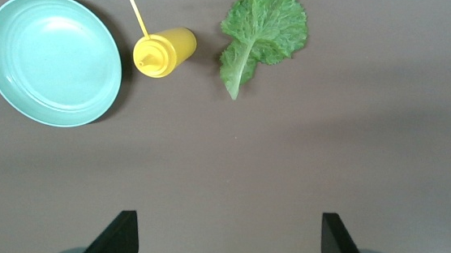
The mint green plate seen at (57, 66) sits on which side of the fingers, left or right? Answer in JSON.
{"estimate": "left"}
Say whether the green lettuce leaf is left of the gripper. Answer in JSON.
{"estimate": false}
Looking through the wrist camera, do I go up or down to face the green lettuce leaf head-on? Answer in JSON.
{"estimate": "up"}
